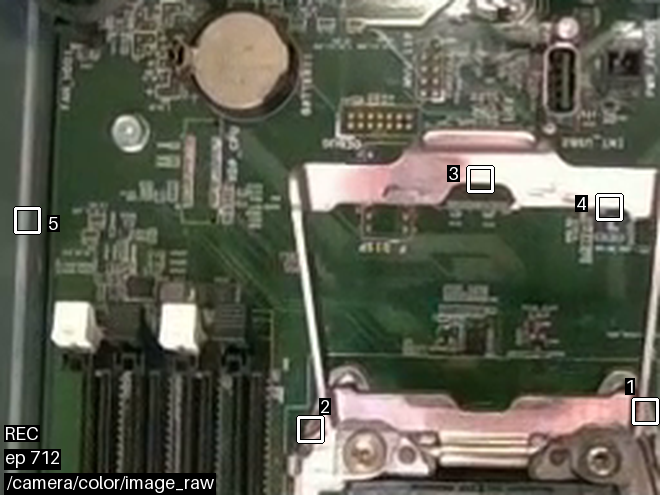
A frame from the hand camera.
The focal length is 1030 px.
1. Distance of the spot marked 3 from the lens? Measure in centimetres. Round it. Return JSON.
{"estimate_cm": 20}
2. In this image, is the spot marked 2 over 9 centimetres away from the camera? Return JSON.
{"estimate": true}
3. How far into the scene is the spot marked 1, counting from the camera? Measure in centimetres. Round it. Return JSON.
{"estimate_cm": 20}
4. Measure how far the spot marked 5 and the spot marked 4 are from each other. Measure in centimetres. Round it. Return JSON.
{"estimate_cm": 12}
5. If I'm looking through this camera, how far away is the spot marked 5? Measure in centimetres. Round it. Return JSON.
{"estimate_cm": 22}
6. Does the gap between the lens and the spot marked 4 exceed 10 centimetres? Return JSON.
{"estimate": true}
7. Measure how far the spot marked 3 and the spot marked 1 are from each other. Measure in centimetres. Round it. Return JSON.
{"estimate_cm": 6}
